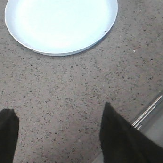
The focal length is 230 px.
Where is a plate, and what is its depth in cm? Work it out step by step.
Pixel: (61, 12)
Endpoints: (4, 13), (117, 13)
Size in pixels = 117 − 4 = 113 px
Physical size ≈ 18.2 cm
Distance = focal length × physical size ÷ size in pixels = 230 × 18.2 ÷ 113 = 37.0 cm
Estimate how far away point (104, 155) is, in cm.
11.5
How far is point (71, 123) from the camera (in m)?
0.30
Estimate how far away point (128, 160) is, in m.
0.09
